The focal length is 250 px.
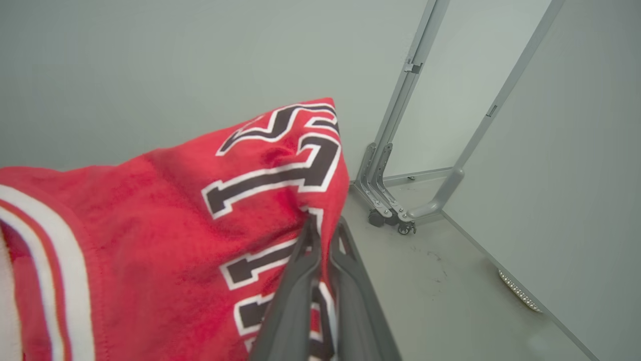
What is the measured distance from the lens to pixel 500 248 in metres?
0.732

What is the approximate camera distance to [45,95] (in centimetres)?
43.0

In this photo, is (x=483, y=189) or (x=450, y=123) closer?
(x=483, y=189)

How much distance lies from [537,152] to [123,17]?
0.961m

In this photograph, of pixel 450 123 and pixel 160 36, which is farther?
pixel 450 123

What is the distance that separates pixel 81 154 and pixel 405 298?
842 mm

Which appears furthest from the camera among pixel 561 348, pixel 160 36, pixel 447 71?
pixel 447 71

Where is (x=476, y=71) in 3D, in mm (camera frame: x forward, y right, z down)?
(903, 589, -481)

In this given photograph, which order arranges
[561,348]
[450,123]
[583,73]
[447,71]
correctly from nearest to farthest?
[583,73] → [561,348] → [447,71] → [450,123]

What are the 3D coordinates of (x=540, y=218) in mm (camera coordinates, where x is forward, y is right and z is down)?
(634, 584, 49)

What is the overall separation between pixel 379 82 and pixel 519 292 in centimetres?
76.8

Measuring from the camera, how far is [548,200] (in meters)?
0.614

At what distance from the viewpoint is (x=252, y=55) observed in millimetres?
551

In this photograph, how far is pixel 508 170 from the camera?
699 millimetres

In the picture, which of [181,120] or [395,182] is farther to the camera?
[395,182]

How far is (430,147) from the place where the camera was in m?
1.074

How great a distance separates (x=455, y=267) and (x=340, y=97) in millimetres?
649

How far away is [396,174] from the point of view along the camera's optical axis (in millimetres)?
1088

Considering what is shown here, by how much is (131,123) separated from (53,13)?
21.2 cm

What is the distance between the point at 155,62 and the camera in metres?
0.480

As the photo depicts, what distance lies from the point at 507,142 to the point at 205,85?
808mm

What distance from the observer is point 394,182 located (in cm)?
109.6

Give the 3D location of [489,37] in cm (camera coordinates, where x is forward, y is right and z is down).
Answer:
(82.2, 58.7, -56.0)
